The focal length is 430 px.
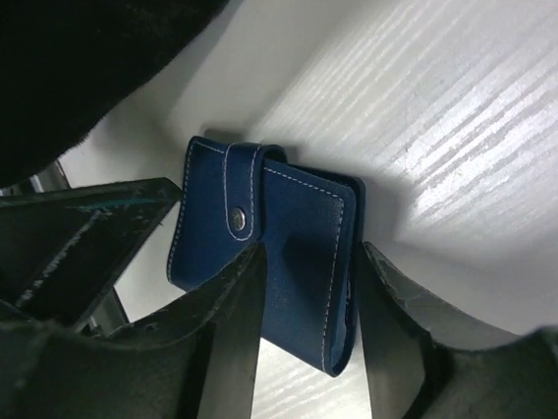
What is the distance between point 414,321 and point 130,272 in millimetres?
228

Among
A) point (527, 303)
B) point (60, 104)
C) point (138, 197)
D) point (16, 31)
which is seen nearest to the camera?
point (527, 303)

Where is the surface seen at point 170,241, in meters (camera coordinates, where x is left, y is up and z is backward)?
(0.059, -0.018, -0.240)

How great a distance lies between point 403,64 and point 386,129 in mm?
22

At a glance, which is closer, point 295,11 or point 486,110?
point 486,110

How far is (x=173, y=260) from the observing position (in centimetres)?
21.0

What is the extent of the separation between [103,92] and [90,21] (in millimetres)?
27

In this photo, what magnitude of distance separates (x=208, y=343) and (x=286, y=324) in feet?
0.339

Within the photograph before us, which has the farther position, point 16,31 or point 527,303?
point 16,31

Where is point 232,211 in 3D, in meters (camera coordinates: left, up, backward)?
(0.019, -0.001, -0.183)

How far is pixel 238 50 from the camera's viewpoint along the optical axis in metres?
0.188

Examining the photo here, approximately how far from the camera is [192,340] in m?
0.069

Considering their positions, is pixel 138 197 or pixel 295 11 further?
pixel 138 197

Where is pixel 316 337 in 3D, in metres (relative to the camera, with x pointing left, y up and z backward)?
(-0.015, -0.049, -0.163)

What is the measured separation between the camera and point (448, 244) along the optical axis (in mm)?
136

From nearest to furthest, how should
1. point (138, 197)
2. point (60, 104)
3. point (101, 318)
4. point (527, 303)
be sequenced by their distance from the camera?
point (527, 303)
point (60, 104)
point (138, 197)
point (101, 318)

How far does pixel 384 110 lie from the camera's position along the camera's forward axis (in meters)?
0.145

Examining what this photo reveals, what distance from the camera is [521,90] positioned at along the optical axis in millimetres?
116

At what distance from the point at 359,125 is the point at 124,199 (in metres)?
0.108

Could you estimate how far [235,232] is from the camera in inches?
7.20

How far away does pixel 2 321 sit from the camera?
0.164 m

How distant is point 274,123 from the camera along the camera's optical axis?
0.589 ft

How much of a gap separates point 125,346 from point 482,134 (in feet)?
0.386
